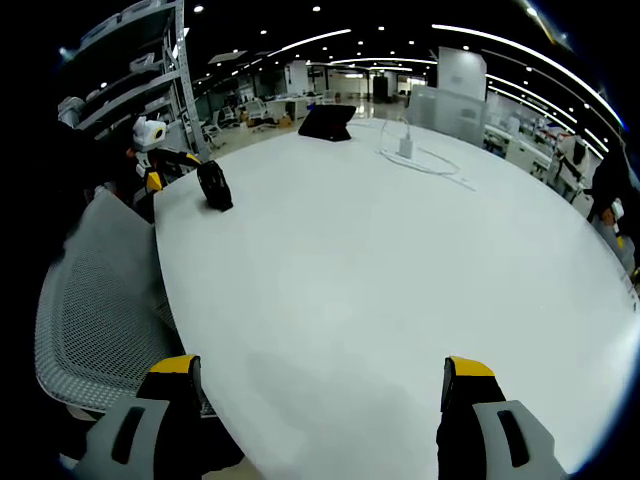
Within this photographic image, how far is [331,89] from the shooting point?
4.259 metres

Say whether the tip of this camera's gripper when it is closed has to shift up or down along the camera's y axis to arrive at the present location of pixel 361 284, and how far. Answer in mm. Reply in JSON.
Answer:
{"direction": "up", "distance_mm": 29}

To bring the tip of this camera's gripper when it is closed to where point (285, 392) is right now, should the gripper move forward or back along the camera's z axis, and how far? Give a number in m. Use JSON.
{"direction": "forward", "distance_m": 0.024}

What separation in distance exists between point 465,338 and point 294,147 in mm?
598

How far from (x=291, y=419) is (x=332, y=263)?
0.171 m

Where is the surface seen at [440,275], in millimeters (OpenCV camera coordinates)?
(138, 26, 220)

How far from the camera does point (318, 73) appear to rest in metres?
3.937

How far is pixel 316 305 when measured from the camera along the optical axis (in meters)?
0.209

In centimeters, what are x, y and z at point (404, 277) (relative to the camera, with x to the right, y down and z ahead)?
(9.2, 2.7, 22.3)

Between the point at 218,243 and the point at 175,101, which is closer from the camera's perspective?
the point at 218,243

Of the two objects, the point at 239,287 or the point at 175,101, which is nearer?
the point at 239,287

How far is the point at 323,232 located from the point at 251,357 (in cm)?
18.1

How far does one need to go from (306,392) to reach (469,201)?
0.401 m

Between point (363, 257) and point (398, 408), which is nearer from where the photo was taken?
point (398, 408)

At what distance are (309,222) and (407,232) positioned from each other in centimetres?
13.9

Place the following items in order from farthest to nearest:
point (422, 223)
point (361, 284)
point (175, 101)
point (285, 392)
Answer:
point (175, 101)
point (422, 223)
point (361, 284)
point (285, 392)

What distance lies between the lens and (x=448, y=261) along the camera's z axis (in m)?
0.233

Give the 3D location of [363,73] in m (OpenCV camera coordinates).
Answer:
(1.078, -4.693, 3.956)

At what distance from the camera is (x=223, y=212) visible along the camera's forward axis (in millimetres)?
345

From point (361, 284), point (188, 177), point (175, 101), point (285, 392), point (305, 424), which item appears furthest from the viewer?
point (175, 101)

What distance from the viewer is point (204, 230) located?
1.025ft

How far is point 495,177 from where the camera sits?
405 mm

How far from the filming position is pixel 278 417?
0.133 meters

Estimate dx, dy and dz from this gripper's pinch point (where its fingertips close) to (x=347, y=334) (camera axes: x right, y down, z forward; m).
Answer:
(0.019, 0.013, 0.060)

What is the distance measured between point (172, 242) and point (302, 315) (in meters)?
0.273

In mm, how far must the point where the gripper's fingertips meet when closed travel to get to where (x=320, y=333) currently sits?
64

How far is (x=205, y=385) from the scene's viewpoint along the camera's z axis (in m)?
0.151
